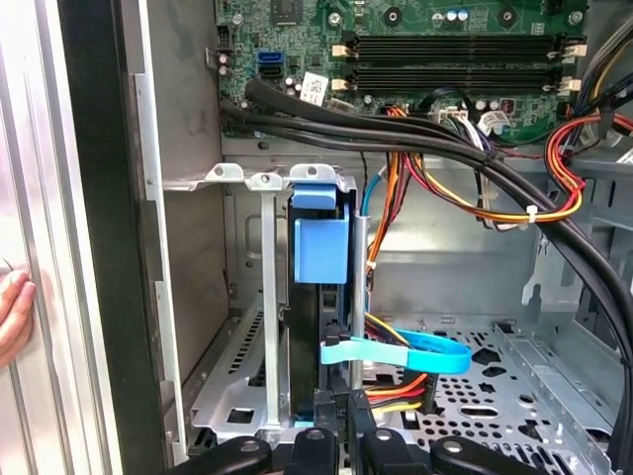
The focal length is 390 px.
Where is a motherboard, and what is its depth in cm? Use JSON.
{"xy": [363, 56], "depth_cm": 26.1}
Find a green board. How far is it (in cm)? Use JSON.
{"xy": [307, 42], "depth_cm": 26.6}
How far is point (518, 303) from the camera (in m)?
0.320
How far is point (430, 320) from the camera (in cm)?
32.8
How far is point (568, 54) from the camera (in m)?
0.245
